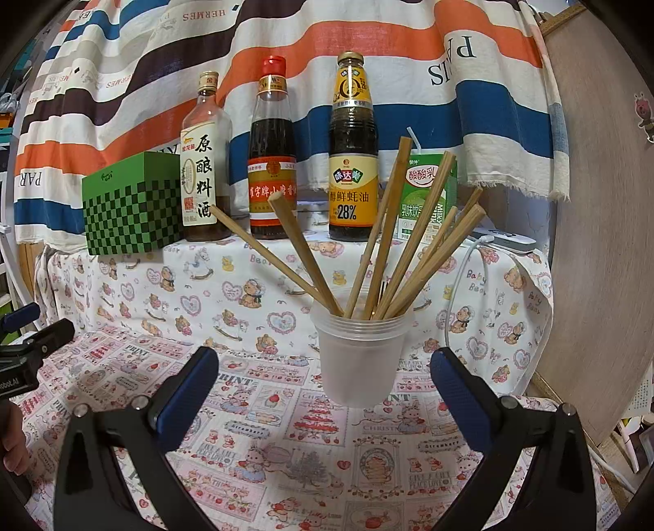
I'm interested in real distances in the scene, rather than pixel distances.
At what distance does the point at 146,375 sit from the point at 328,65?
0.458m

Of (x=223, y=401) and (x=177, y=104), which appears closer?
(x=223, y=401)

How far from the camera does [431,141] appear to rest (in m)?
0.278

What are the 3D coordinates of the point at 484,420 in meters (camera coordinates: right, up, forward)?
(0.050, -0.046, 0.057)

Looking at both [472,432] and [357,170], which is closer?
[472,432]

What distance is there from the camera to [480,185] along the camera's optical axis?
204 millimetres

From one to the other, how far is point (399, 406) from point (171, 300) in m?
0.322

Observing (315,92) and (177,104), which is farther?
(177,104)

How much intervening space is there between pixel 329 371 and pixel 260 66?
39.8 centimetres

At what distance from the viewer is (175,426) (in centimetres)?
6.0

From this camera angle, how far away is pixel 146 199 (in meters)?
0.242

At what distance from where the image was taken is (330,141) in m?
0.264

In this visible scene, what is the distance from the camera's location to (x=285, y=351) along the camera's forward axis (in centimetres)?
31.3

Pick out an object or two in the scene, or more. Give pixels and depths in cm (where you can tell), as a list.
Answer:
- frosted plastic cup (360, 360): 20.0 cm
- wooden board (601, 245)

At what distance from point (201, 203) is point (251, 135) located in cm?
10.9

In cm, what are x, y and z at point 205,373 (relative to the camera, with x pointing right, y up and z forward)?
(-4.9, -4.0, 8.9)

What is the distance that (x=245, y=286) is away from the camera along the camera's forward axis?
11.39 inches

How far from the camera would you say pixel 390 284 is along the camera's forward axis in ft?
0.605
